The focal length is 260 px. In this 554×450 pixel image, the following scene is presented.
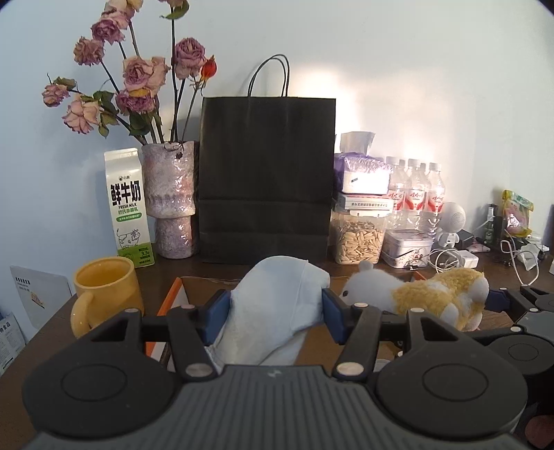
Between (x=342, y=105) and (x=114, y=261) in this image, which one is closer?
(x=114, y=261)

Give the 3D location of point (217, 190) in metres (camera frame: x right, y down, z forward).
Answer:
(-0.107, -0.077, 0.474)

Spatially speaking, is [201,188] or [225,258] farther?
[225,258]

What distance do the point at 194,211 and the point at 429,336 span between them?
1.556ft

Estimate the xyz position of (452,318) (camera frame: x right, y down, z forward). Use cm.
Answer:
(11.2, 5.5, 12.8)

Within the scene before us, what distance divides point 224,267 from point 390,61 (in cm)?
61.5

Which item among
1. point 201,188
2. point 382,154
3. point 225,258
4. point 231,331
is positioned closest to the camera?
point 231,331

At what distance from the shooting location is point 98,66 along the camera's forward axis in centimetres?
46.3

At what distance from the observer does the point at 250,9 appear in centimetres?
43.9

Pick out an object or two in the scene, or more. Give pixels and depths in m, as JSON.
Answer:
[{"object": "open cardboard box", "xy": [173, 298], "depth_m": 0.268}, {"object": "plush toy", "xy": [422, 294], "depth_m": 0.149}, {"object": "black paper bag", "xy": [267, 180], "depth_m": 0.470}, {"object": "yellow mug", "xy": [104, 291], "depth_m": 0.259}, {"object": "seed jar", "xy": [358, 235], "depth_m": 0.492}, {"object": "pale blue-white cloth", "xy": [277, 312], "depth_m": 0.131}]

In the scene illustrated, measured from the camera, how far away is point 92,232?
61.0cm

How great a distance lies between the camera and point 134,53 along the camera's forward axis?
459mm

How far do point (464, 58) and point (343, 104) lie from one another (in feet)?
1.457

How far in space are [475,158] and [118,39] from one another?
34.73 inches

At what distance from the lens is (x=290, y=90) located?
1.678 ft

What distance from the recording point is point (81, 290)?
0.814 ft

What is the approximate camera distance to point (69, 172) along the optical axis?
0.554m

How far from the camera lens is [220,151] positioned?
1.491ft
